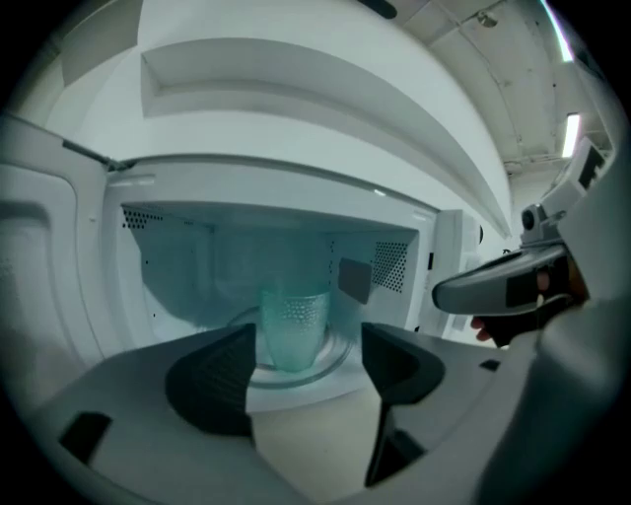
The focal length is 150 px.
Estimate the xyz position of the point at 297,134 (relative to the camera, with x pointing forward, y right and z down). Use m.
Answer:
(0.357, -0.051, -0.336)

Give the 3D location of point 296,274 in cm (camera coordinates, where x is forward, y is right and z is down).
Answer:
(36.6, -4.7, 5.6)

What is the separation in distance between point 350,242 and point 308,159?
274 mm

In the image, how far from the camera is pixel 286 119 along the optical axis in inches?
13.42

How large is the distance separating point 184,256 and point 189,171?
0.182m

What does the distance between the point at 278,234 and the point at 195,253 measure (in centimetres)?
18.2

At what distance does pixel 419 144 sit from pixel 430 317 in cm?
78.8

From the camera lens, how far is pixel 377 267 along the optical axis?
0.683 ft

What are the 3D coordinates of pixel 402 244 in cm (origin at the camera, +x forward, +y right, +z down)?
(16.8, 10.8, -1.0)

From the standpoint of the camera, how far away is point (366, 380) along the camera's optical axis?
0.157 metres

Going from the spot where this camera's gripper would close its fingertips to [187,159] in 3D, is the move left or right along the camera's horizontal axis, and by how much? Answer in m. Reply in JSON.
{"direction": "left", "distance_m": 0.091}

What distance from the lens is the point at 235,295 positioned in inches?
12.62

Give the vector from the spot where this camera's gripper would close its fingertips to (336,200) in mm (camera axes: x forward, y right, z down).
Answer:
(0, 9, -93)

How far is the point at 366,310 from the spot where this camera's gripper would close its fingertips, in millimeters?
141

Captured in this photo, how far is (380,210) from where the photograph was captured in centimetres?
12.5

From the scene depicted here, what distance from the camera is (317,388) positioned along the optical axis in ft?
0.458

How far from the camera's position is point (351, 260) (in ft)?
0.890

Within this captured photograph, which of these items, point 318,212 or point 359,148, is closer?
point 318,212

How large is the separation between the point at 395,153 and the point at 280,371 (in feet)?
2.376

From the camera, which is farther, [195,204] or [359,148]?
[359,148]

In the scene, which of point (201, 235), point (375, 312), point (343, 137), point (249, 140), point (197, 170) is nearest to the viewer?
point (197, 170)

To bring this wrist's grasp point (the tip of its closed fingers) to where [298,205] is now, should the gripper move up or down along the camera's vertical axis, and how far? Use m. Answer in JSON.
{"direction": "up", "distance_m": 0.086}

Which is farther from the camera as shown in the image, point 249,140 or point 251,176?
point 249,140

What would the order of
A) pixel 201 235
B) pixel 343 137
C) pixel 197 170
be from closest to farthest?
pixel 197 170
pixel 201 235
pixel 343 137

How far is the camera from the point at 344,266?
29.1 centimetres

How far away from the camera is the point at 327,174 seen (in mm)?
103

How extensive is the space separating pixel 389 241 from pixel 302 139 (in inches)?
14.94
